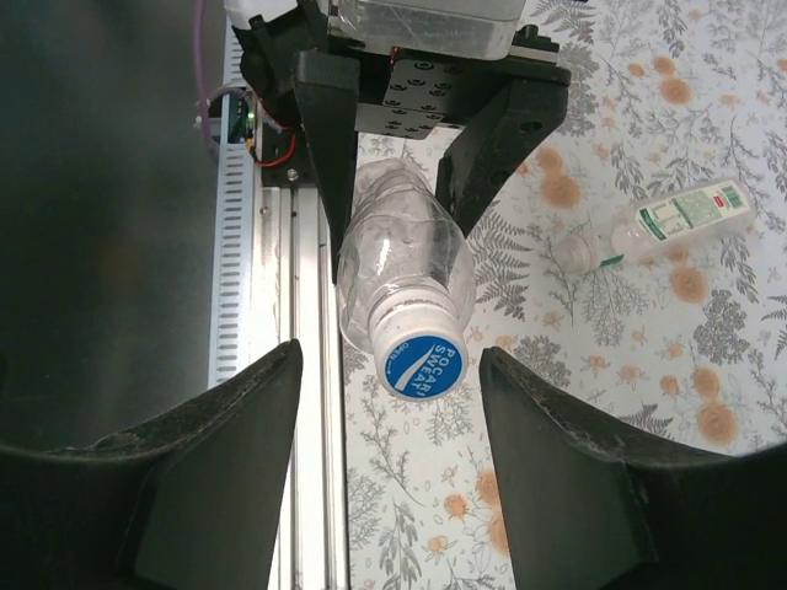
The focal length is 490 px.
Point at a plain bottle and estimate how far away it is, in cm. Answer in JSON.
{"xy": [400, 264], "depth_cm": 17.7}
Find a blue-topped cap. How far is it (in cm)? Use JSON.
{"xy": [421, 363], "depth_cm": 14.8}
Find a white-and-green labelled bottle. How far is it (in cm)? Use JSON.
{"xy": [674, 219], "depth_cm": 48.3}
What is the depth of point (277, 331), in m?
0.492
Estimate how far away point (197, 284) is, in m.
0.504
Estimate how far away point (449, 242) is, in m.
0.186
